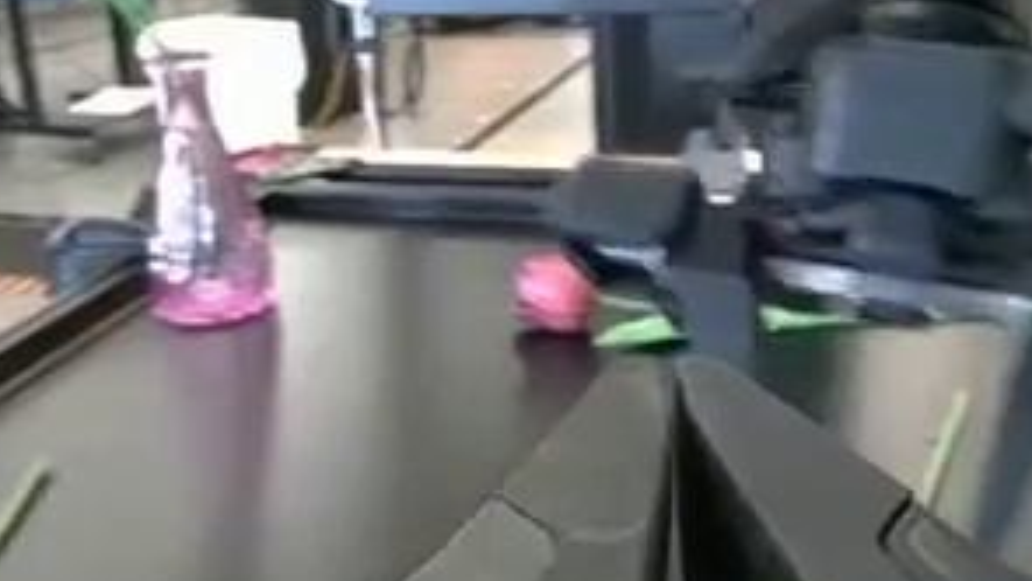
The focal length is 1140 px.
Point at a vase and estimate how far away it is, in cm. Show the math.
Pixel: (215, 243)
Edge pixels: (189, 55), (216, 323)
Apparent size = √((216 − 189)² + (323 − 55)²) = 269 px
Actual size ≈ 14.5 cm
Distance from the camera = focal length × actual size ÷ apparent size = 1140 × 14.5 ÷ 269 = 61.4 cm
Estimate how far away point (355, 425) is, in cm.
50.7
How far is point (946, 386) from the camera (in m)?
0.514
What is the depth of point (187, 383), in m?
0.553
